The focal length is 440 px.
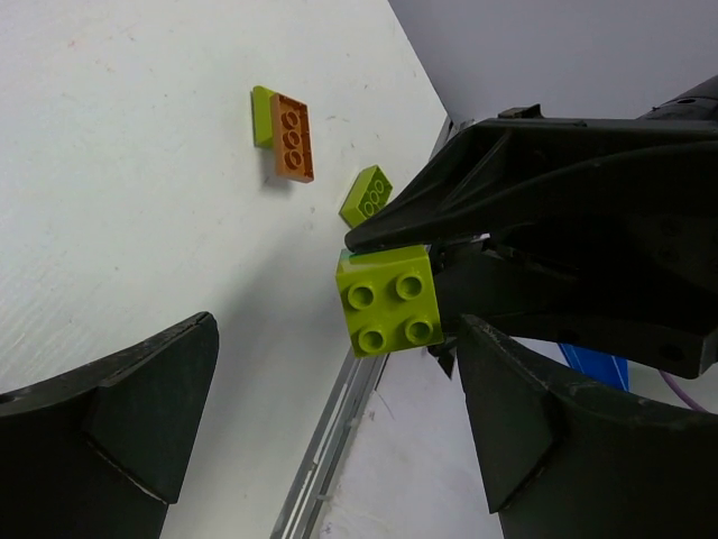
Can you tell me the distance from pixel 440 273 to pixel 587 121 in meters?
0.09

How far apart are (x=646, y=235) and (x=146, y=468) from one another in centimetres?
17.1

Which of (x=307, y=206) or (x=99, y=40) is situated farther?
(x=307, y=206)

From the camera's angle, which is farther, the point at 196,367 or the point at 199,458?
the point at 199,458

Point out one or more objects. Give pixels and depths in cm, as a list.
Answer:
- lime-green four-stud plastic brick (387, 299): 14.8 cm

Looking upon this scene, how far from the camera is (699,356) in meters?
0.15

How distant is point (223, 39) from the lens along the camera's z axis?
34.0 centimetres

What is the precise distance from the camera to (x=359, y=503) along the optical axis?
37.9 centimetres

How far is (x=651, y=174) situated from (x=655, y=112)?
8.2 centimetres

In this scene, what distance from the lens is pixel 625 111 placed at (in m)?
0.61

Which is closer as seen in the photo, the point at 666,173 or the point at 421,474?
the point at 666,173

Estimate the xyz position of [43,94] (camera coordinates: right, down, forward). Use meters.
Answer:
(-0.168, -0.098, 0.238)

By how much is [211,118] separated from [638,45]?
21.45 inches

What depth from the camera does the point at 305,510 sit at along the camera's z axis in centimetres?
34.0

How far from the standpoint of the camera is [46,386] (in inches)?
3.31

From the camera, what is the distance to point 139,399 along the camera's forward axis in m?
0.10

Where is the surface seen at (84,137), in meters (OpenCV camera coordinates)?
(-0.154, -0.079, 0.252)

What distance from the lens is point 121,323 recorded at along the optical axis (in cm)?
25.4
